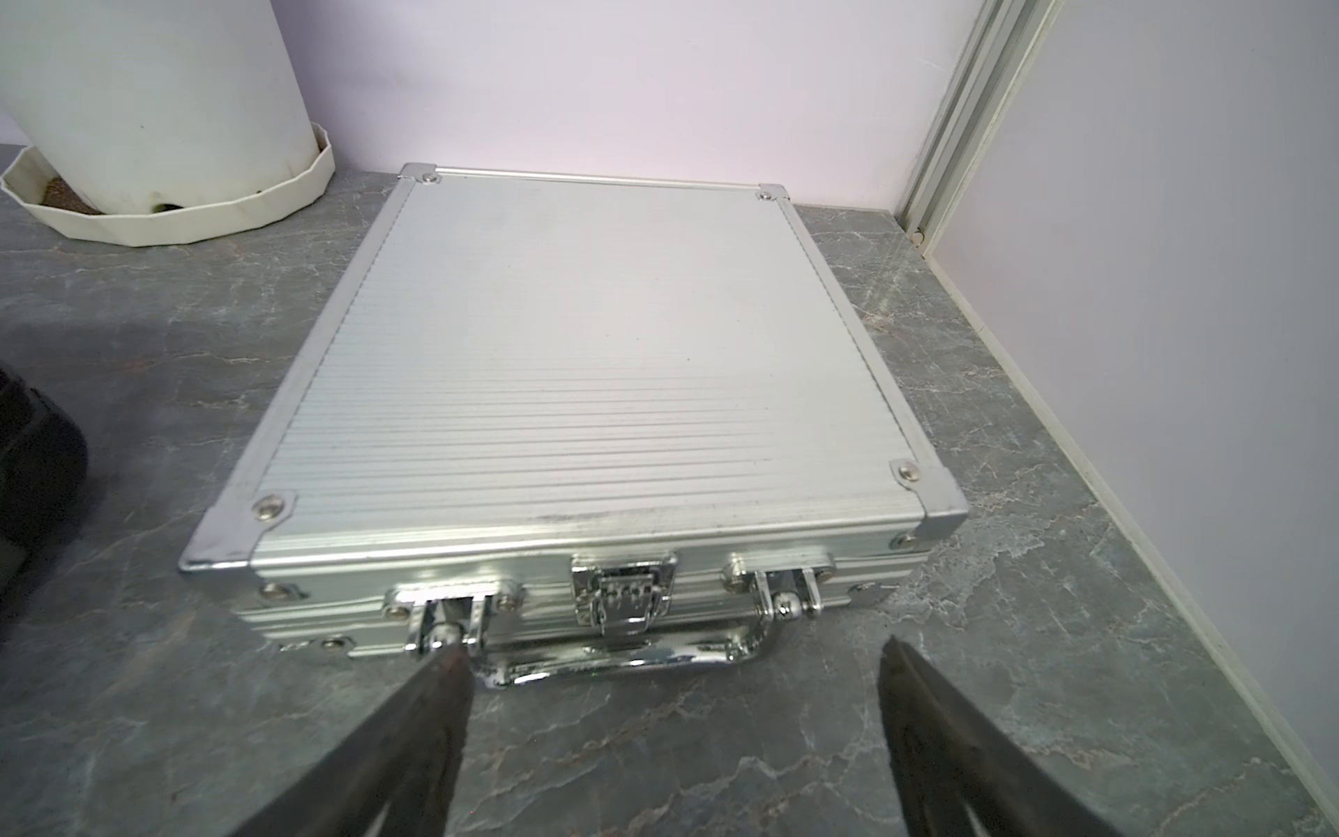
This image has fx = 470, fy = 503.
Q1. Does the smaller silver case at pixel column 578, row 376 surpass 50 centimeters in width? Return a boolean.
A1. false

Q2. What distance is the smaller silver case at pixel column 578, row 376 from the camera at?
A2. about 161 millimeters

